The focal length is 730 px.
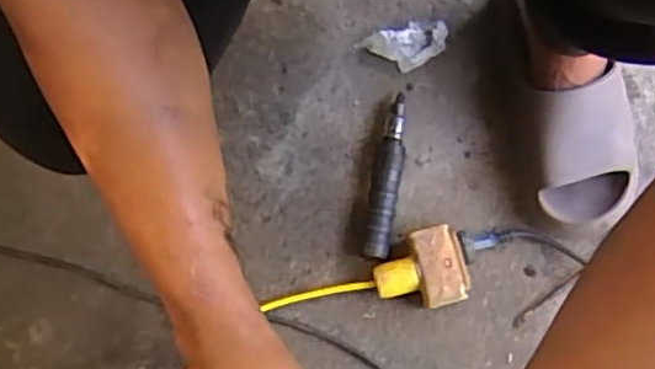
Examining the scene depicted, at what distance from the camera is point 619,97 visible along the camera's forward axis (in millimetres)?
702

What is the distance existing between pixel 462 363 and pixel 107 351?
0.35 m

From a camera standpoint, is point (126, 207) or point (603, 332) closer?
point (603, 332)

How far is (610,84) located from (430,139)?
0.19 meters

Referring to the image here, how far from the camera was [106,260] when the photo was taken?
0.77 m

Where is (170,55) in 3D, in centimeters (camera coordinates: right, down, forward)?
(-8.8, -7.3, 42.2)

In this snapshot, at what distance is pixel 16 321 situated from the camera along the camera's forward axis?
0.76 m

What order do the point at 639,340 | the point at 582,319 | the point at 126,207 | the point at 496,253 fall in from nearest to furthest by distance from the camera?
the point at 639,340 < the point at 582,319 < the point at 126,207 < the point at 496,253

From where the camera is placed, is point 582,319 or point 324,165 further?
point 324,165

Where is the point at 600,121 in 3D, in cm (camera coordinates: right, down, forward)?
(26.4, -6.2, 68.1)

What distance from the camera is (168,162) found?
415 millimetres

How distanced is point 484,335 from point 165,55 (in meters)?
0.45

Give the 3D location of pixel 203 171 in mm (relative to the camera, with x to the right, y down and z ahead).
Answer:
(-71, -8, 428)

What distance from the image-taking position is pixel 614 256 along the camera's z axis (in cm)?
30.6

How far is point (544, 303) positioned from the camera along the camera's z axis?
28.10 inches

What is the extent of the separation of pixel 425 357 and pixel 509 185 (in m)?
0.19

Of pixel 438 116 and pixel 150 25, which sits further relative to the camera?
pixel 438 116

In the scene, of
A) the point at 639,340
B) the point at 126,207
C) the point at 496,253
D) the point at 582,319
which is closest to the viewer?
the point at 639,340

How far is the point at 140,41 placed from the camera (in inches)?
16.15

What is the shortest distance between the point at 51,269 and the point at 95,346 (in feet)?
0.30

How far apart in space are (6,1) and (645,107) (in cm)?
61.6

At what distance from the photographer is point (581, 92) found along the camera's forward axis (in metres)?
0.68

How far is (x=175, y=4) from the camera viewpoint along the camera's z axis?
1.430 feet
